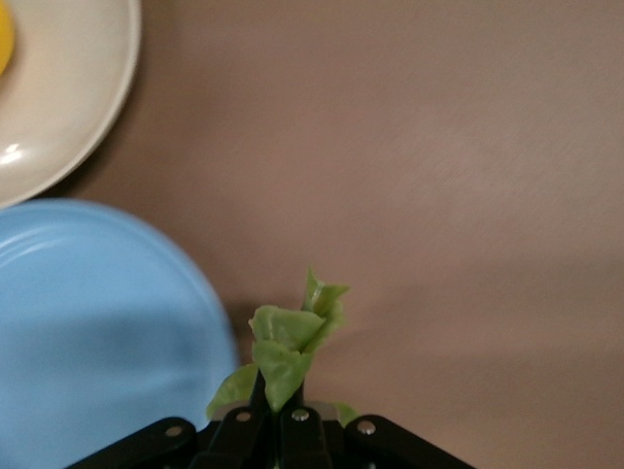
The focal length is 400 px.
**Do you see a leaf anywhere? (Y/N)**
Y.

